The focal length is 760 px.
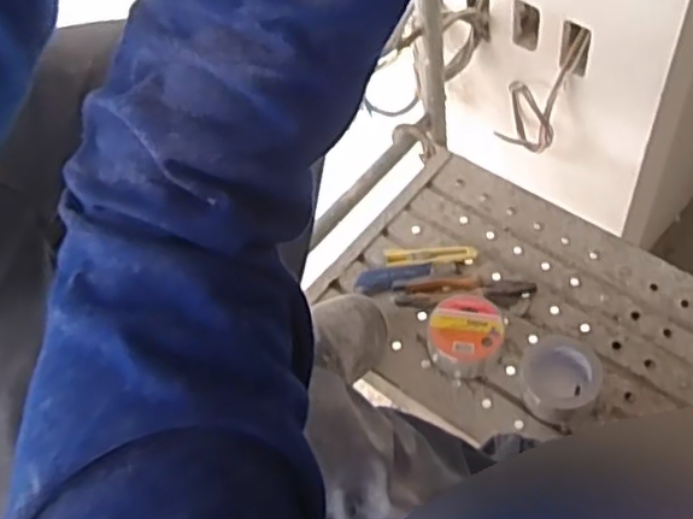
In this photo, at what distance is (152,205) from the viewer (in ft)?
0.87

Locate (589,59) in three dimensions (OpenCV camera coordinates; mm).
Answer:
(418, -343, 1241)

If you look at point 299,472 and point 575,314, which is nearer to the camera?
point 299,472

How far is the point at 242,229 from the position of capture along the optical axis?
0.27 metres

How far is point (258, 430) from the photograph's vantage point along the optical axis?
24.2cm

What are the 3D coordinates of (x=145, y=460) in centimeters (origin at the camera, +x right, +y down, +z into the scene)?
(-5.7, 5.8, 23.1)

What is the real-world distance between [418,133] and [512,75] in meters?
0.24

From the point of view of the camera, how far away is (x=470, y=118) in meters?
1.53

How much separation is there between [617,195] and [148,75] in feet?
4.17

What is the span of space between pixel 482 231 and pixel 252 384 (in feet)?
3.19

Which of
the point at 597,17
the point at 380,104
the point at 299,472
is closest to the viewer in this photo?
the point at 299,472

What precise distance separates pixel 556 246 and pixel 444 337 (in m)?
0.27

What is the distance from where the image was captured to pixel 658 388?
0.98m

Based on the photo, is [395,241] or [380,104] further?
[380,104]

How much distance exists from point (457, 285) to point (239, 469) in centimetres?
89.7

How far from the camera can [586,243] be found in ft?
3.74

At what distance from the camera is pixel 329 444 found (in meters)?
0.52

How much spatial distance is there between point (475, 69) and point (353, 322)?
69.4 cm

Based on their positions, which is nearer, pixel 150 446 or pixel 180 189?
pixel 150 446

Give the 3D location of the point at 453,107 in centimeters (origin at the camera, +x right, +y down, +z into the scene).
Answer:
(22.6, -31.7, 154.7)

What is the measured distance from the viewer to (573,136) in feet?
4.51

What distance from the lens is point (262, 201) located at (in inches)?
10.95

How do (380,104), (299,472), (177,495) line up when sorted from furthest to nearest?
(380,104)
(299,472)
(177,495)
